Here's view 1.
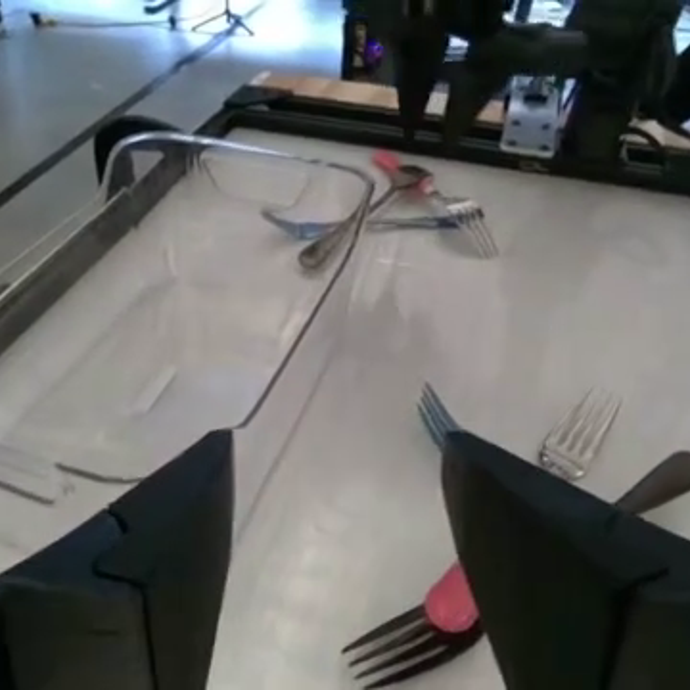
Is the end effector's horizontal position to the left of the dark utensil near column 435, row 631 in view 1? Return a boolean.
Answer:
True
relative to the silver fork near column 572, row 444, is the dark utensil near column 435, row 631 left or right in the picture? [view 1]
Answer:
left
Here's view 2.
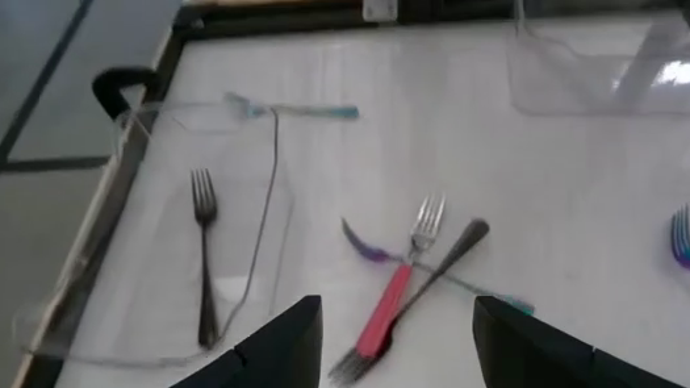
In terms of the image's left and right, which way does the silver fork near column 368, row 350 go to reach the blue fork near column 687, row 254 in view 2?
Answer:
right
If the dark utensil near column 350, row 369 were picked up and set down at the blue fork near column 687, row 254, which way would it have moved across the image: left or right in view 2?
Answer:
right
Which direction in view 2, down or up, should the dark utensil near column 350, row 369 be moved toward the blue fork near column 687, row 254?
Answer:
up
